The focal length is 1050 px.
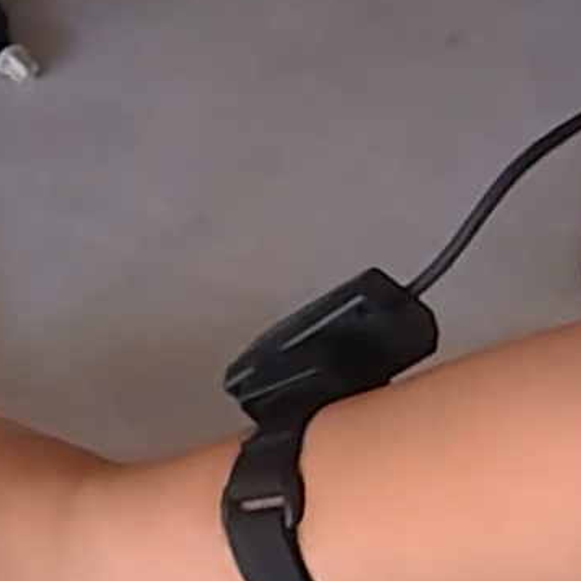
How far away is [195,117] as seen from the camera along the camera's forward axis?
50.9 centimetres

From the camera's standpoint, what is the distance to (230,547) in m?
0.30

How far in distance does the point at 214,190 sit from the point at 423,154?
0.328 ft

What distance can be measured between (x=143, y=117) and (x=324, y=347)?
0.23 m

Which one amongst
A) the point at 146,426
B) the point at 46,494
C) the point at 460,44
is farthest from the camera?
the point at 460,44

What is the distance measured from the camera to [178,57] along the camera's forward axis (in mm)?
519

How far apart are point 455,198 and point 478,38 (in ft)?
0.28

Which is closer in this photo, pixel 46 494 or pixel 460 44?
pixel 46 494

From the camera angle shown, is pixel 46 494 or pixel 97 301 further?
pixel 97 301

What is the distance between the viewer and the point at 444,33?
514 mm

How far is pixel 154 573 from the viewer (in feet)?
1.10

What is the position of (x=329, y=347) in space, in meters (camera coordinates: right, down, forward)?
(0.012, 0.017, 0.321)

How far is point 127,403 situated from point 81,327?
0.04m

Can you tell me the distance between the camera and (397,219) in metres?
0.49

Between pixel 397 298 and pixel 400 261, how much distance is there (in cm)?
15.5

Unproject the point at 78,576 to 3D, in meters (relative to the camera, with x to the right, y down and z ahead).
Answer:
(-0.067, 0.092, 0.354)

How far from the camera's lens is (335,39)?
51.8 cm

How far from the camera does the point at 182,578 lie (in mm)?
330

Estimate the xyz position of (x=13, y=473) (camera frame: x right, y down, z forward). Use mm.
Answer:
(-92, 61, 368)

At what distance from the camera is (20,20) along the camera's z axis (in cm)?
53.0

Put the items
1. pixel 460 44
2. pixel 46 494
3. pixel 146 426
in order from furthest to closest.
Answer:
pixel 460 44 > pixel 146 426 > pixel 46 494

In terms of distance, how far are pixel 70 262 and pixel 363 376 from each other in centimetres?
20.8
